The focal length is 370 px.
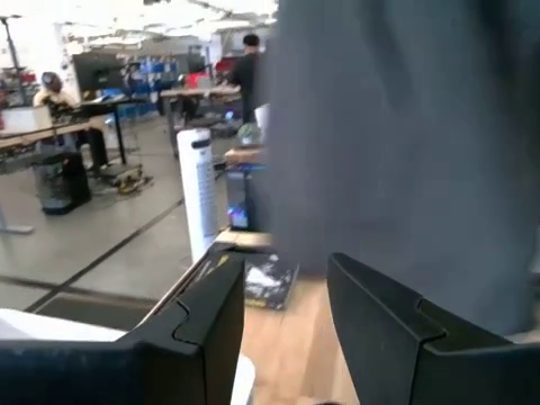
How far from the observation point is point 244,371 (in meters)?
0.281

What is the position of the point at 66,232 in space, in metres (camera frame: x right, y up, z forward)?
(-1.828, -0.268, 3.182)

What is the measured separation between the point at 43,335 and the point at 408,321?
0.388 metres

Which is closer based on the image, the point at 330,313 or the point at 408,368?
the point at 408,368

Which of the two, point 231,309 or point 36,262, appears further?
point 36,262

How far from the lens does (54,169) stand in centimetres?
346.3

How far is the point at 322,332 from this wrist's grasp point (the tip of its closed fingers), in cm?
57.9

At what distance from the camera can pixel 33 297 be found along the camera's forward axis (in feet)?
7.285

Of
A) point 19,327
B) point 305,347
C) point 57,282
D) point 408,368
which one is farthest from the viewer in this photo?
point 57,282

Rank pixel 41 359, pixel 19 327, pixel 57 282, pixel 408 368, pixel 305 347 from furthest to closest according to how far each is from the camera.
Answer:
pixel 57 282 → pixel 305 347 → pixel 19 327 → pixel 408 368 → pixel 41 359

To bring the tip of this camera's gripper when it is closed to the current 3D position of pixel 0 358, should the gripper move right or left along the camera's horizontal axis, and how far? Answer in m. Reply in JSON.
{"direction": "left", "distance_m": 0.031}

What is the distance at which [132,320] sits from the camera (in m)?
1.985

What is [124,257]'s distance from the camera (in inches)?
106.40

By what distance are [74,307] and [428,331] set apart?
2456 millimetres

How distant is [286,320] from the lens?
0.680 metres

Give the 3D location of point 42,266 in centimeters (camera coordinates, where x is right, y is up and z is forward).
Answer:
(-169.3, -47.2, 261.2)

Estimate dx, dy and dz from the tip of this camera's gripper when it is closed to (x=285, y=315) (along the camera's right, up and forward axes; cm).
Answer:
(2.3, -19.4, 58.1)

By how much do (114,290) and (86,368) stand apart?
2505mm

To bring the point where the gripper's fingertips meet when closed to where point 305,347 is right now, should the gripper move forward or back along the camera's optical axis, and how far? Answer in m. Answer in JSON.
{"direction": "forward", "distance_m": 0.501}

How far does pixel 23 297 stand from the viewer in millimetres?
2224

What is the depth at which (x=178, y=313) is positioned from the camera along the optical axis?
0.067 metres

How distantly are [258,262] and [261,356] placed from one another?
0.267m

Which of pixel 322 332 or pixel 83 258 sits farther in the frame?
pixel 83 258

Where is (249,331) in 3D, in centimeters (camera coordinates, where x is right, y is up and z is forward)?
(-3.8, -23.2, 65.2)

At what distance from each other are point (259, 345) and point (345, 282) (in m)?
0.571

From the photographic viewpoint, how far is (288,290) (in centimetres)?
74.0

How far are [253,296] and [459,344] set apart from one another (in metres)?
0.700
